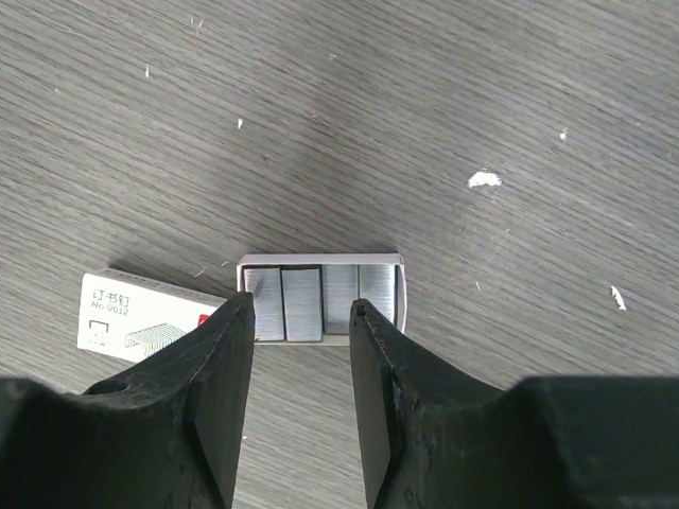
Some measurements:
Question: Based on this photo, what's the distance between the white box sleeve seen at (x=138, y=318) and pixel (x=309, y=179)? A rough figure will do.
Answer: Somewhere around 8 centimetres.

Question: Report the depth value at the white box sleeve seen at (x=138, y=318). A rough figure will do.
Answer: Maybe 16 centimetres.

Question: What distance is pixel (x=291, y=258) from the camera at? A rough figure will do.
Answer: Close to 16 centimetres.

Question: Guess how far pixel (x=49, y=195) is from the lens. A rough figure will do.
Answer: 16 centimetres or so.

